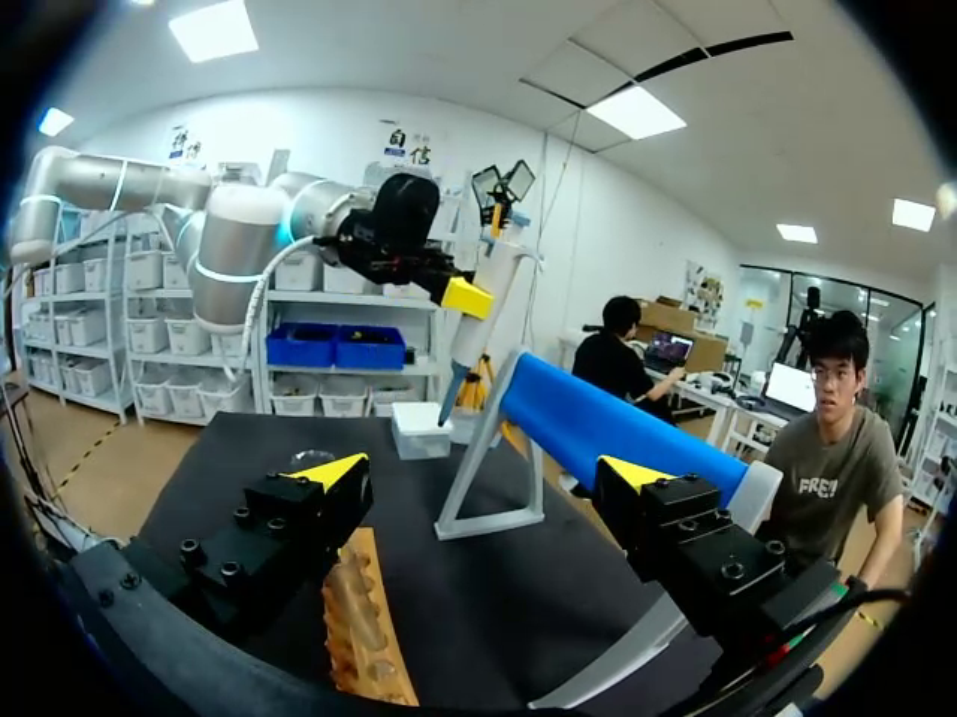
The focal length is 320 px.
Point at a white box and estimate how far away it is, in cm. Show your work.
Pixel: (420, 436)
Opposite edges: (392, 430), (452, 430)
Apparent size = 452 − 392 = 60 px
Actual size ≈ 11.2 cm
Distance from the camera = focal length × actual size / apparent size = 320 × 11.2 / 60 = 59.7 cm
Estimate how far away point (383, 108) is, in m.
1.841
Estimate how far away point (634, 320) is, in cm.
152.9
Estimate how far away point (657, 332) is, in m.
2.016
